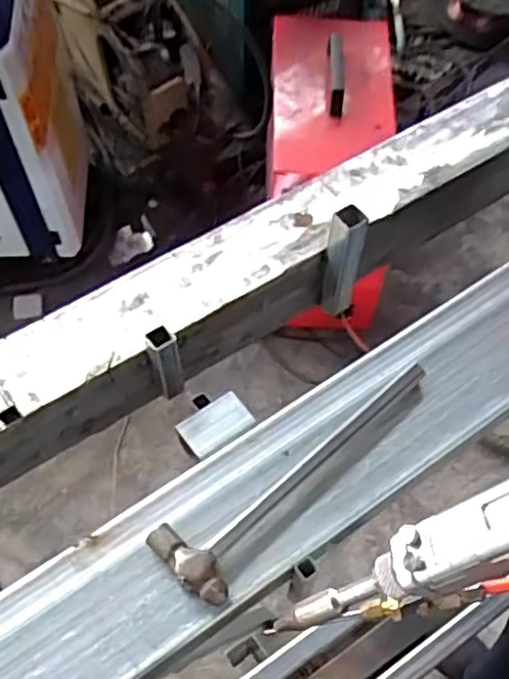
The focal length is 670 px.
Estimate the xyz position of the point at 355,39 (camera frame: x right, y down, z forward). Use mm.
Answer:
(230, -641, 1684)

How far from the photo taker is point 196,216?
1924 millimetres

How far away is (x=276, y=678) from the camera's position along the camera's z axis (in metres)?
0.45

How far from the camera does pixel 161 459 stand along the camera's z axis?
4.788 ft

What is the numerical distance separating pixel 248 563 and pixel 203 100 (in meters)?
1.27

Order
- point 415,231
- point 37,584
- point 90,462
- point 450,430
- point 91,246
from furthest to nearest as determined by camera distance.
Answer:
point 91,246
point 90,462
point 415,231
point 450,430
point 37,584

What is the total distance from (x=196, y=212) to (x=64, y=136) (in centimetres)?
39.3

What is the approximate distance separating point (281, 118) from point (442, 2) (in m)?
1.06

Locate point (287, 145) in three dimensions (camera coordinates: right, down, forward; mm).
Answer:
(70, -373, 1495)

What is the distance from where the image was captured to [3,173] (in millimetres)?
1461

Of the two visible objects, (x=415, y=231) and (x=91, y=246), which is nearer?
(x=415, y=231)

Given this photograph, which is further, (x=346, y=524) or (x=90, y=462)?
(x=90, y=462)

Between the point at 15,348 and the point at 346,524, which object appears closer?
the point at 346,524

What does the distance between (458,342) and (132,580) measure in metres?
0.45

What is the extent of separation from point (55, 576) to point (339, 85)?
3.872ft

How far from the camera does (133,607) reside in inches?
23.79

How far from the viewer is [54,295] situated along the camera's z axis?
1.70 m

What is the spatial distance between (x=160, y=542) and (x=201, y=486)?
3.25 inches

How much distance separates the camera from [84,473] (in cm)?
142.5

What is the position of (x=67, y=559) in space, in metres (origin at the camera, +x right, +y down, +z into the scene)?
(-0.184, 0.217, 0.630)

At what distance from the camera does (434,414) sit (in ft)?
2.39

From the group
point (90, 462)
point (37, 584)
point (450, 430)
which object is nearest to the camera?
point (37, 584)

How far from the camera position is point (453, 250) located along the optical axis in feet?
5.80
